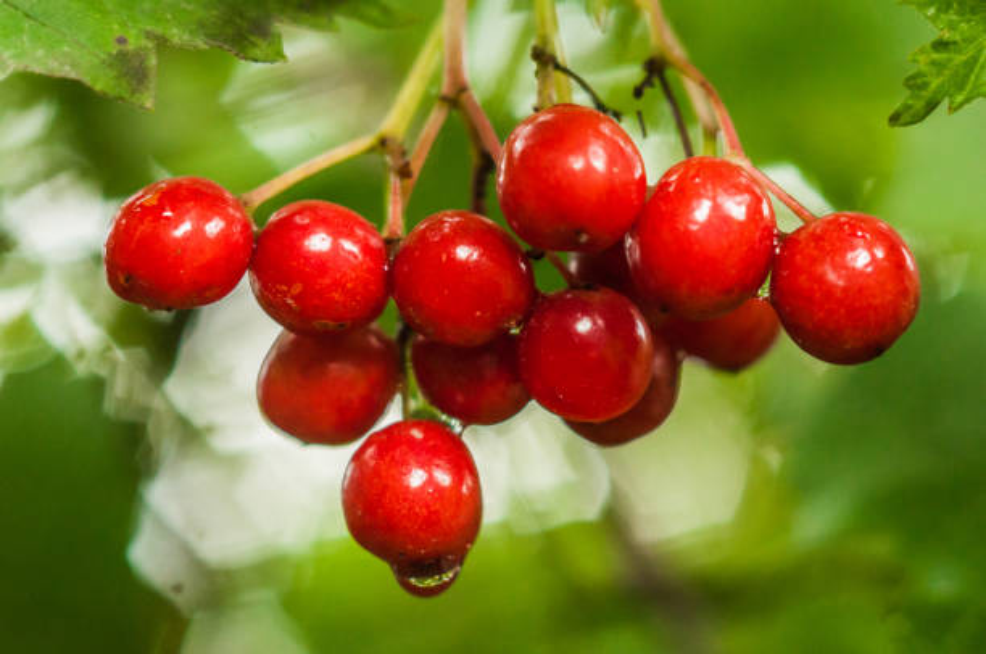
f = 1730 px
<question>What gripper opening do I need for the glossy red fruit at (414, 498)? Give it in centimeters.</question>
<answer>0.9 cm</answer>
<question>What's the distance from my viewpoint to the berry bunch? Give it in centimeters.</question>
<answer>11.2 cm</answer>
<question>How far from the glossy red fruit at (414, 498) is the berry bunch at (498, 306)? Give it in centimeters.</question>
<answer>1.4 cm</answer>
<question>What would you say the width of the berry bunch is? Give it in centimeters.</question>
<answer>5.1 cm</answer>
